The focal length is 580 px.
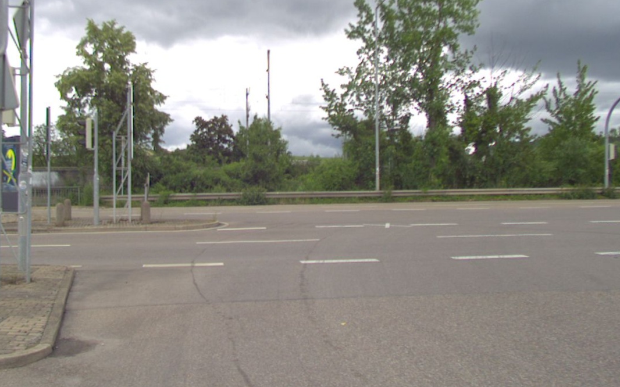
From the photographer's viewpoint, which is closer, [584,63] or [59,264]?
[59,264]

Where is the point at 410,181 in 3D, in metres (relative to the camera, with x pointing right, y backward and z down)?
(5.93, -36.18, -0.73)

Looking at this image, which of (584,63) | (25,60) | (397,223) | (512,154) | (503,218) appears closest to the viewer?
(25,60)

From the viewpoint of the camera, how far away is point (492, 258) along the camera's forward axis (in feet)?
35.9

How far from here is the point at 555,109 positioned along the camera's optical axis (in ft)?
131

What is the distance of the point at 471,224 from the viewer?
17.8 metres

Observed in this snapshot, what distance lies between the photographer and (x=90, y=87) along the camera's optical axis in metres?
30.7

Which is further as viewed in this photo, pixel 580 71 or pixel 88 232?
pixel 580 71

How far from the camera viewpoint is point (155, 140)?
111ft

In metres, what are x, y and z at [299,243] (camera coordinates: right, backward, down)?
(-0.25, -13.18, 1.10)

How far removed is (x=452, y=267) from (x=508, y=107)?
96.2 ft

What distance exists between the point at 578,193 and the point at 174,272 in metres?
32.7

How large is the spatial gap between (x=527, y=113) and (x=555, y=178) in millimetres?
4385

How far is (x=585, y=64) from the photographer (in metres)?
40.1

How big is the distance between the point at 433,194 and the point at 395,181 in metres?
2.49

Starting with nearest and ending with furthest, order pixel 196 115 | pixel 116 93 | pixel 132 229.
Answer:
pixel 132 229
pixel 116 93
pixel 196 115

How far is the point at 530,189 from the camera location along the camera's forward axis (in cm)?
3646

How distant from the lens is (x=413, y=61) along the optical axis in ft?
116

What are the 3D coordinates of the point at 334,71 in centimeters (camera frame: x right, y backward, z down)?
(142, -3658, -733)

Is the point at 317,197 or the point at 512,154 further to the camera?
the point at 512,154

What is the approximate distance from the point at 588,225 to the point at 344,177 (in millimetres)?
18416

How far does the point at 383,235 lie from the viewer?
573 inches

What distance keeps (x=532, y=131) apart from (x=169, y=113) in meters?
23.1
